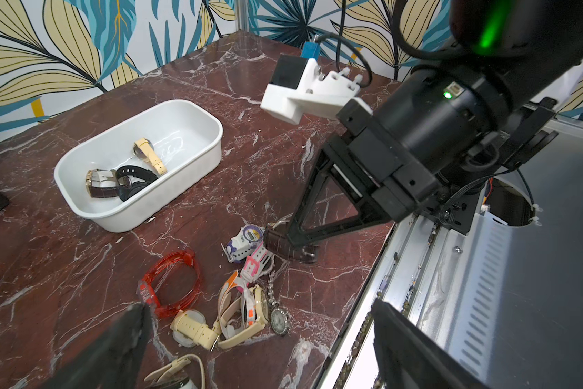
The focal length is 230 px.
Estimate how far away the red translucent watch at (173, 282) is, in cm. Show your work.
Actual size ≈ 6.7 cm
Endpoints: (157, 264), (192, 303)
Size in pixels = sqrt((192 - 157)^2 + (303 - 264)^2) = 52 px
Depth = focal length * actual size / size in pixels = 230 * 6.7 / 52 = 29.6 cm
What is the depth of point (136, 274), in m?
0.32
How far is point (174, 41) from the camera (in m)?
0.72
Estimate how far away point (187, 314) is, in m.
0.28
